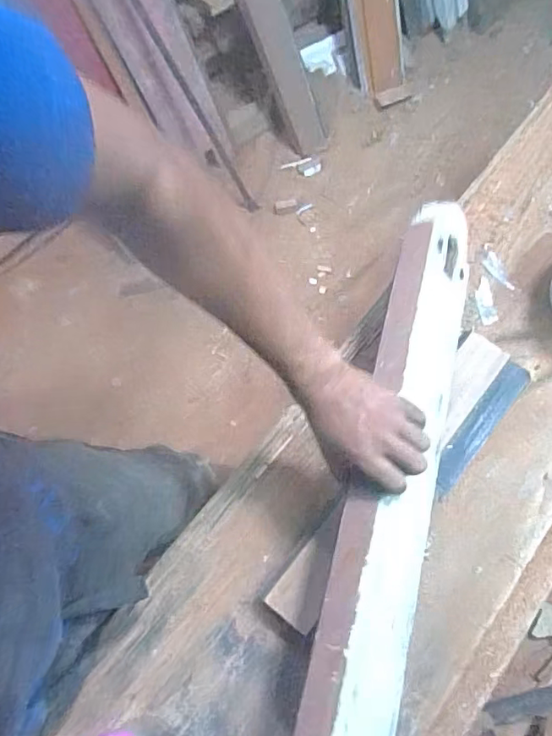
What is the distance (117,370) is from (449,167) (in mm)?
1120

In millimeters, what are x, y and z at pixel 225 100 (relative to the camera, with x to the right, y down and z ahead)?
(-137, -797, 1693)

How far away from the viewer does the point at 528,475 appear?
67.9 centimetres

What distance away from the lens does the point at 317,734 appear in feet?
1.47

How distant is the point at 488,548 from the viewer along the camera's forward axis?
0.65 meters

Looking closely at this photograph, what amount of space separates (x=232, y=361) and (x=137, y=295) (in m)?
0.36

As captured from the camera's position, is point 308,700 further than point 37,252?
No

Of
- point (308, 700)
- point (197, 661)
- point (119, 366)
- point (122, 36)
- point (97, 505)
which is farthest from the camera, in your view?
point (119, 366)

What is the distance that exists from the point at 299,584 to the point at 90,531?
0.23 meters

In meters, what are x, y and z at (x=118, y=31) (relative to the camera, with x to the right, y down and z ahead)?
(-0.341, -0.759, 1.328)

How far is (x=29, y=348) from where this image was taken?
1.60 meters

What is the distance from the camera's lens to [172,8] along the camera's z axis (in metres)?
1.38

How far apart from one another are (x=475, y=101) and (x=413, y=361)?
4.679ft

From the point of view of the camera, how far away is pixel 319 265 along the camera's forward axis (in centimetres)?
152.3

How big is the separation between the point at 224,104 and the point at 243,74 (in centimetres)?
10.1

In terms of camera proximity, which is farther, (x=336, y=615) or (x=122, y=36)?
(x=122, y=36)

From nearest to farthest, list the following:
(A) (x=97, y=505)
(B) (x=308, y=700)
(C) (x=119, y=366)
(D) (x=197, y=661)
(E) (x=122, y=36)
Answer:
(B) (x=308, y=700), (A) (x=97, y=505), (D) (x=197, y=661), (E) (x=122, y=36), (C) (x=119, y=366)

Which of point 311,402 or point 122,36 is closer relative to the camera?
point 311,402

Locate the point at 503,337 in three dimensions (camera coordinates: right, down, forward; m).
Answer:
(0.335, -0.046, 0.756)

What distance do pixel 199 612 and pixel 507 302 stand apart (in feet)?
1.97

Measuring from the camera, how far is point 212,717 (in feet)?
2.05

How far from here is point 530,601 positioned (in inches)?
25.00

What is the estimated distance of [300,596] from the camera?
0.60m
